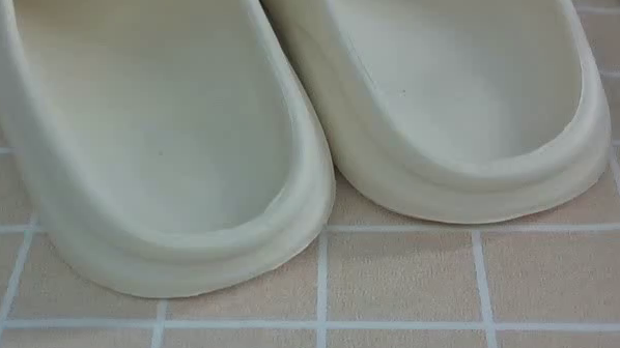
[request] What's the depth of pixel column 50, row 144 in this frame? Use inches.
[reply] The distance from the camera to pixel column 50, row 144 comes out to 11.1 inches.
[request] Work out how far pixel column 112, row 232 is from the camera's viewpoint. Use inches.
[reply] Seen from the camera, pixel column 112, row 232 lies at a depth of 10.6 inches.
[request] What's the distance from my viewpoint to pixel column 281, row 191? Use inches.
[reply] Relative to the camera, pixel column 281, row 191 sits at a depth of 10.8 inches.
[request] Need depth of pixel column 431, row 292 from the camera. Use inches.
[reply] From where the picture was taken, pixel column 431, row 292 is about 11.2 inches away.
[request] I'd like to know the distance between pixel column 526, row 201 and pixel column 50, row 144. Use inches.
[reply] distance from pixel column 526, row 201 to pixel column 50, row 144 is roughly 5.8 inches
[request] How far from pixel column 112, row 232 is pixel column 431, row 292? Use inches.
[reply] Taking depth into account, pixel column 431, row 292 and pixel column 112, row 232 are 3.8 inches apart.
